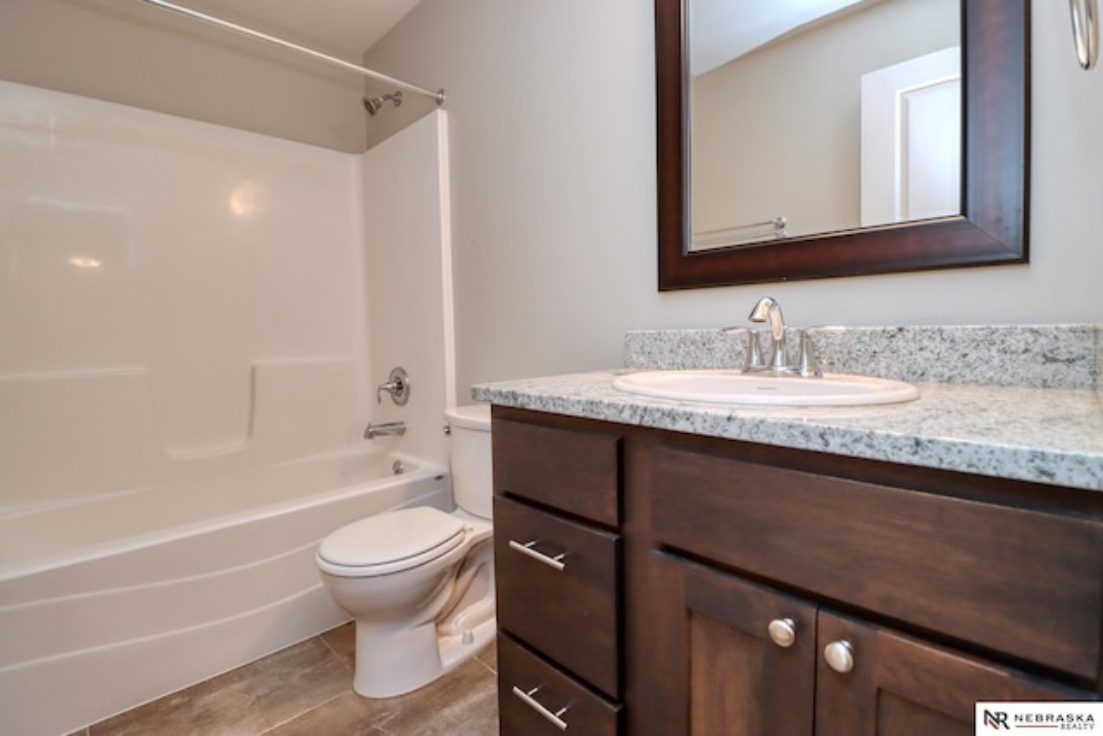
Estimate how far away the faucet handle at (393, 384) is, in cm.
242.4
